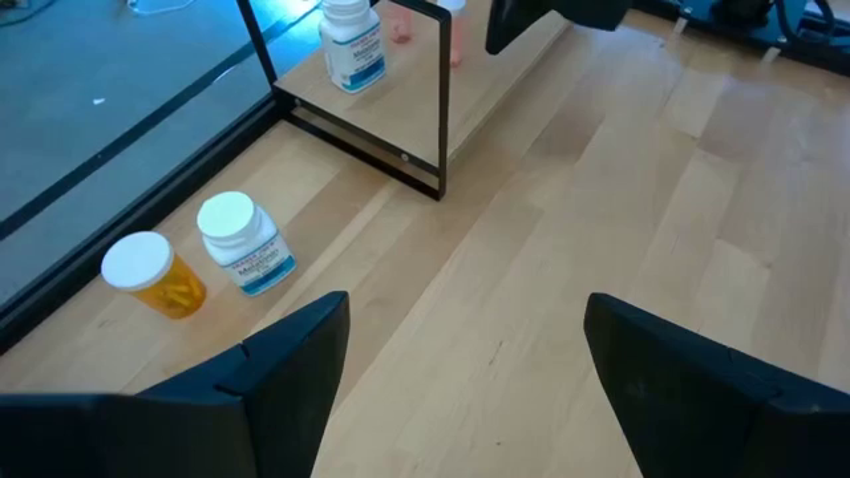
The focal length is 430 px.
What's the z-distance of the white bottles seen at (353, 45) from the camera, in inches? Just the number. 14.7
Vertical offset of the white bottles seen at (353, 45) w.r.t. gripper axis, tool frame. Give it in inches. 3.5 up
The white bottles seen at (353, 45) sit on which side of the fingers, left or right? left
